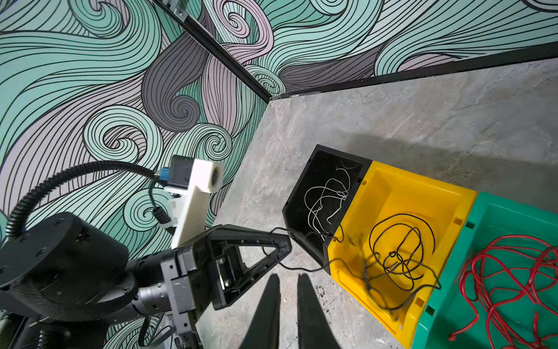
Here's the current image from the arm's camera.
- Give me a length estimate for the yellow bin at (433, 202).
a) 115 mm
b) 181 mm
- b)
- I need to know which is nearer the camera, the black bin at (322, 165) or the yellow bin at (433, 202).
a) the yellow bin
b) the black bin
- a)
